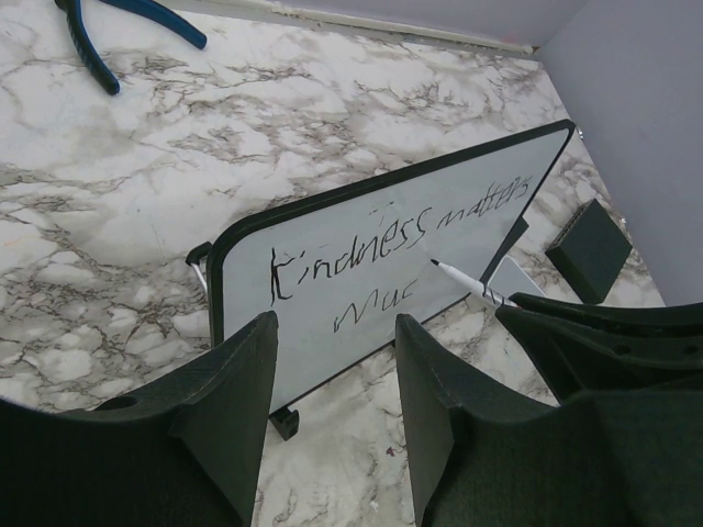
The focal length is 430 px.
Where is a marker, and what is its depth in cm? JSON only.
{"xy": [491, 299], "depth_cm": 30.5}
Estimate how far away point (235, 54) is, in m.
0.469
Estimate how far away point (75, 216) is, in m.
0.335
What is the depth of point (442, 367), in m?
0.095
